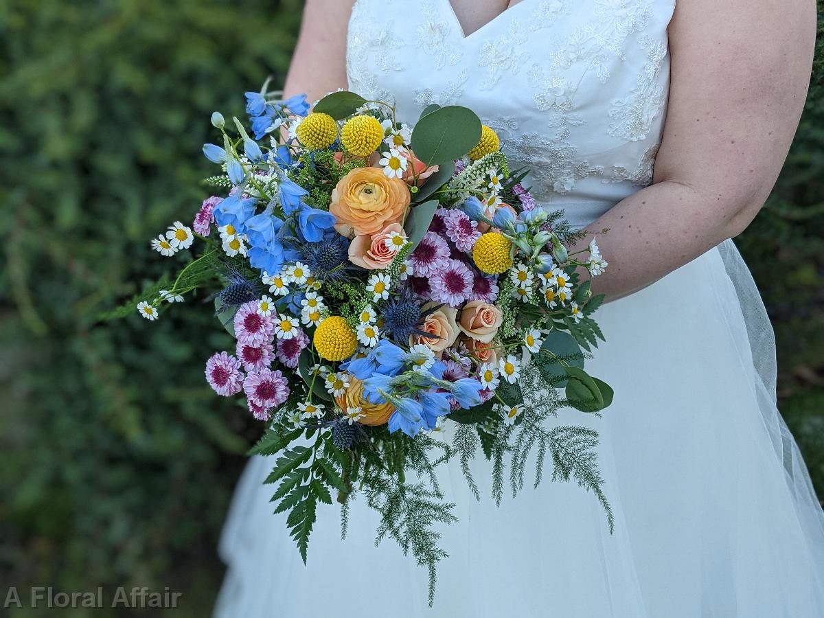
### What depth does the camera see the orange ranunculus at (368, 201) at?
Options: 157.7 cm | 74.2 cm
74.2 cm

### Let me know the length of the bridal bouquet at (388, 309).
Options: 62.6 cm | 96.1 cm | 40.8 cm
40.8 cm

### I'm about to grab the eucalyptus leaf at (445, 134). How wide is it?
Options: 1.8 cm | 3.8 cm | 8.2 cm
3.8 cm

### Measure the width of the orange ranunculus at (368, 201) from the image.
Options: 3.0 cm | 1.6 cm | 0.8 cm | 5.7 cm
5.7 cm

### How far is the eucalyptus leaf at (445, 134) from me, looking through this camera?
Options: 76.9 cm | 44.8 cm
76.9 cm

